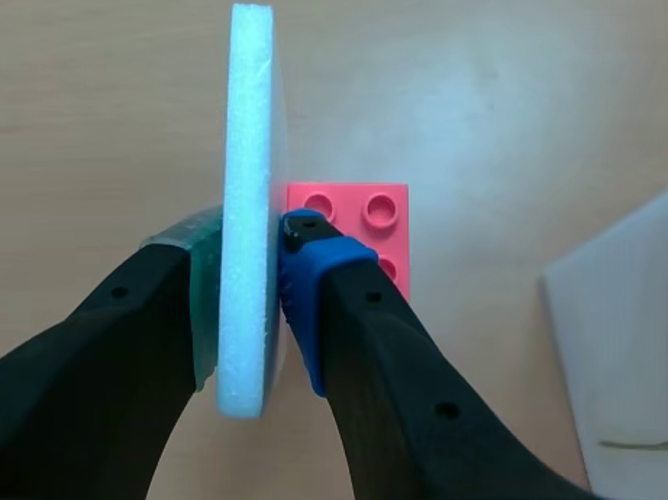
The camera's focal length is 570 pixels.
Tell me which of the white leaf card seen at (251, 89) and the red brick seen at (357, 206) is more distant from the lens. The red brick is further away.
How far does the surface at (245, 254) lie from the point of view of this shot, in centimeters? 8.6 cm from the camera.
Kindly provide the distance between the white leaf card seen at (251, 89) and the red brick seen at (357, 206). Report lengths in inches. Roughly 2.9 in in a straight line.
